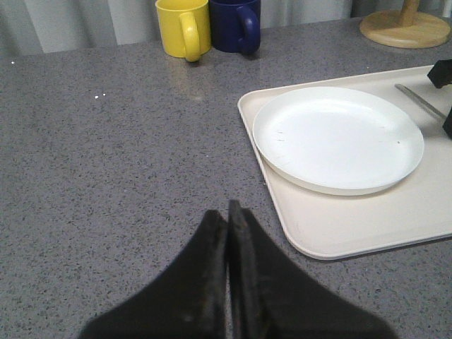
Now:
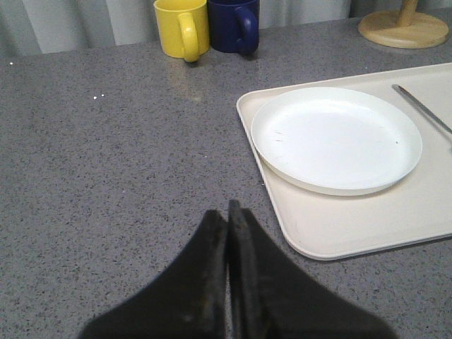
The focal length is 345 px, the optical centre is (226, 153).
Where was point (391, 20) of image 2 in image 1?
[393, 20]
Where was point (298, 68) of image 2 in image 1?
[299, 67]
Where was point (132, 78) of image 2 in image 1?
[133, 78]
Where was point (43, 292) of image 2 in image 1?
[45, 290]
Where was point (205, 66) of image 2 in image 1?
[207, 65]
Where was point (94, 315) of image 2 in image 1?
[96, 314]
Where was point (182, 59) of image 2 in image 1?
[183, 59]
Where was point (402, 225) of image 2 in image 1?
[404, 225]
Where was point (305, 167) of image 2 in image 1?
[306, 166]
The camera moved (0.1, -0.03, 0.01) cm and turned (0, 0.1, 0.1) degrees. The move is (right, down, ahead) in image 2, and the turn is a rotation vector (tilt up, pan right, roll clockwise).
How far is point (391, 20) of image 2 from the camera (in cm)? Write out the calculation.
Match in image 1: (393, 20)
Lens distortion: small
Corrected for the turn = (393, 20) rotated by (0, -0.1, -0.1) degrees = (392, 20)
Shift in x = 392 − 391 = 1 px, too small to triangulate
Depth by eye ≈ 63.7 cm
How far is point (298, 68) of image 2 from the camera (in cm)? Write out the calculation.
Match in image 1: (299, 67)
Lens distortion: small
Corrected for the turn = (299, 67) rotated by (0, -0.1, -0.1) degrees = (298, 67)
Shift in y = 67 − 68 = -1 px, too small to triangulate
Depth by eye ≈ 54.9 cm
